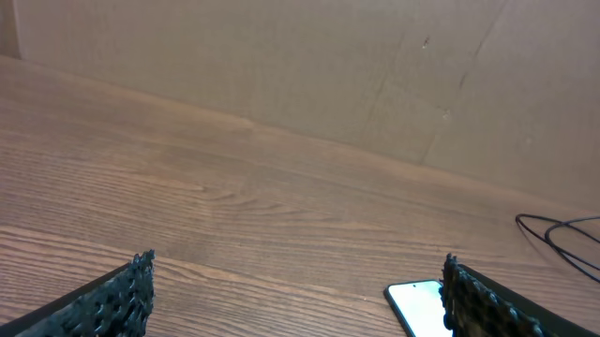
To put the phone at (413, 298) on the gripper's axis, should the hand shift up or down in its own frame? down
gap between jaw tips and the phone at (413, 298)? approx 10.7 in
